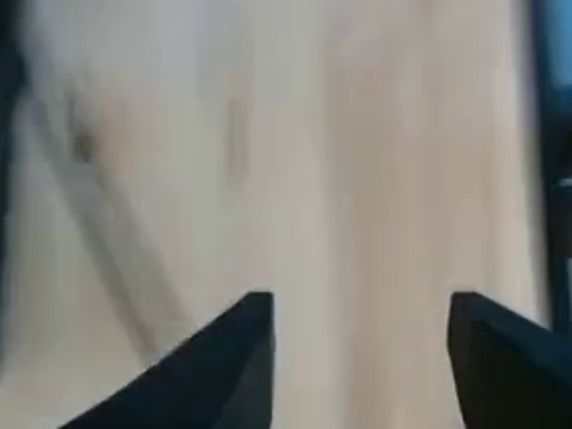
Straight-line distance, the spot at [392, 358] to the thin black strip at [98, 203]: 0.120 m.
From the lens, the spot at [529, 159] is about 0.269 m away.
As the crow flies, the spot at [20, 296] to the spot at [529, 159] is 0.203 m.
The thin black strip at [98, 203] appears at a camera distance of 0.205 m.
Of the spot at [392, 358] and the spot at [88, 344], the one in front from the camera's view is the spot at [88, 344].
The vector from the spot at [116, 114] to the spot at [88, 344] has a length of 0.074 m.
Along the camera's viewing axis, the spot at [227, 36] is 0.222 m out.
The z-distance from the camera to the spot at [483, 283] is 0.259 m.
